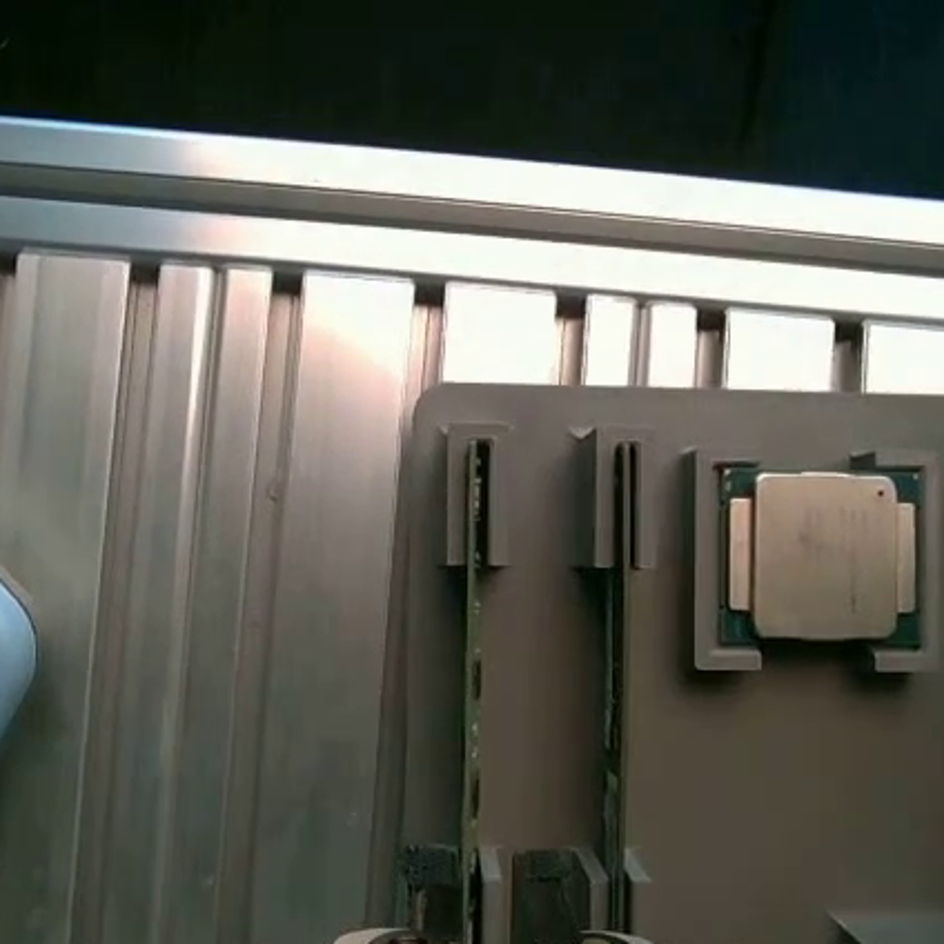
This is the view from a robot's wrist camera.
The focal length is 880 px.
1. how wide is the square silver processor, more than 0.1 m? Write 1 for yes and 0 for no.
0
2. Along the viewing direction, how far away is the square silver processor? Use metres.
0.225
